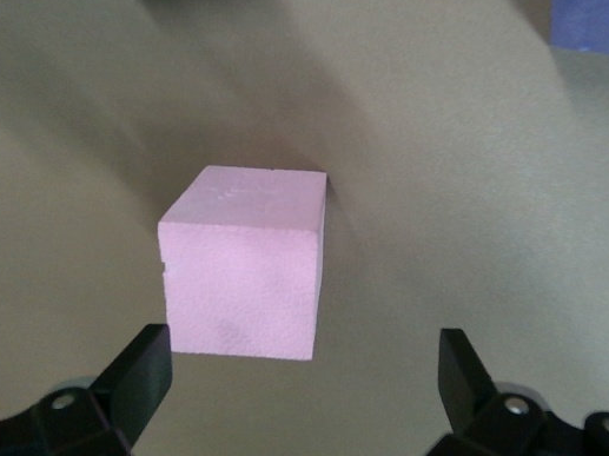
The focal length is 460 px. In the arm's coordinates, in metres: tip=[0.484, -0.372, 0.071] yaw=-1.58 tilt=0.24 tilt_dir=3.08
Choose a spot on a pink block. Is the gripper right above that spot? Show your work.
Pink block: at (243, 263)
Where the gripper would land: (308, 323)
Offset right in the picture ≈ -0.023 m
Offset up in the picture ≈ 0.028 m
Picture right, in the arm's axes = (cos(yaw), sin(yaw)) = (cos(-1.58), sin(-1.58)) = (-0.009, -1.000)
Picture up, in the arm's axes = (-sin(yaw), cos(yaw)) = (1.000, -0.009)
Move = offset right · picture right + offset up · picture up = -0.023 · (-0.009, -1.000) + 0.028 · (1.000, -0.009) = (0.028, 0.023) m
Target = tip + move = (0.484, -0.372) + (0.028, 0.023) = (0.512, -0.349) m
Length of the move = √(0.028² + 0.023²) = 0.036 m
Lined up (within 0.02 m)? 0.036 ≥ 0.02, so no
